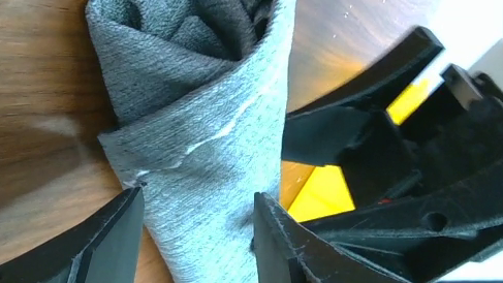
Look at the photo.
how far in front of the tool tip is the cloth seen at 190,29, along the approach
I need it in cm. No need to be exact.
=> Still 3 centimetres.
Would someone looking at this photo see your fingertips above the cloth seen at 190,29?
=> No.
